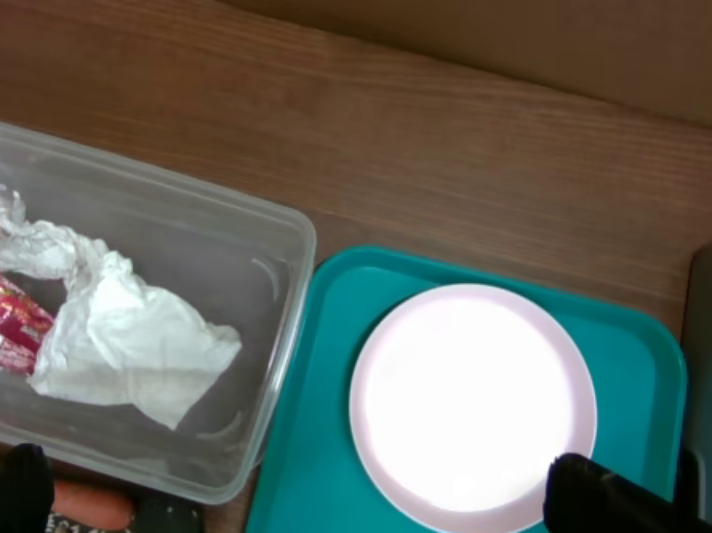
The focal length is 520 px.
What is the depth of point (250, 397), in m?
0.405
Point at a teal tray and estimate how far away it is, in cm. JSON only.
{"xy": [325, 528], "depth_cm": 39.3}
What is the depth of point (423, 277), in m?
0.423
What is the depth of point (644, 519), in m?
0.070
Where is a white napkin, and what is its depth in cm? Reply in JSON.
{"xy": [133, 351], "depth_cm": 37.6}
